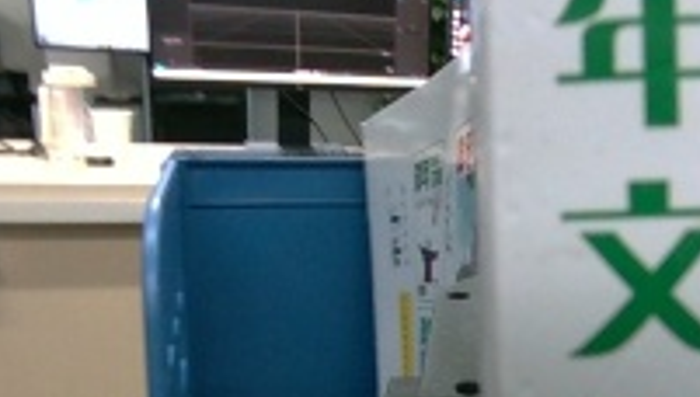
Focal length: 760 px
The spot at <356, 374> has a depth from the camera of 23.5 centimetres.
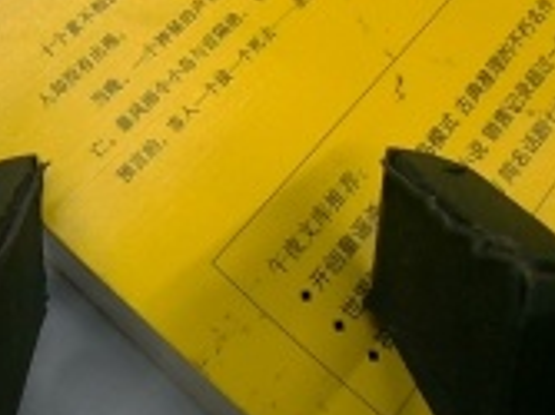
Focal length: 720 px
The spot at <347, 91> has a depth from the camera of 11.4 centimetres.
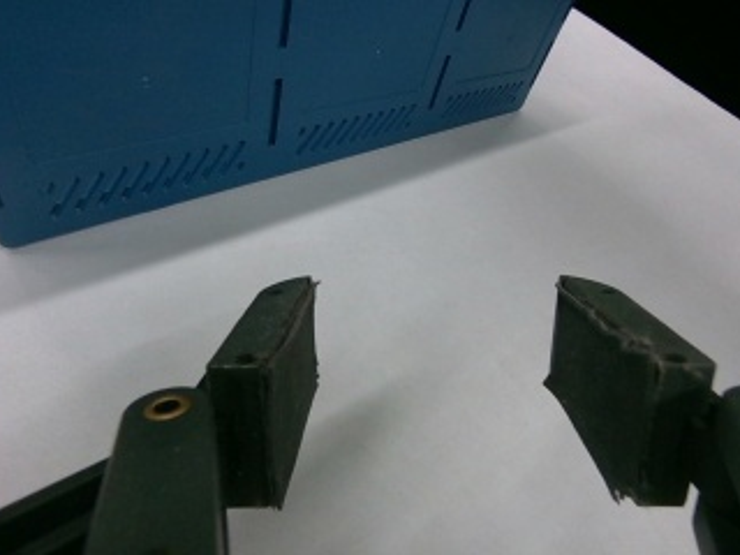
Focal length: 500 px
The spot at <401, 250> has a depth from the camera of 18.5 centimetres.
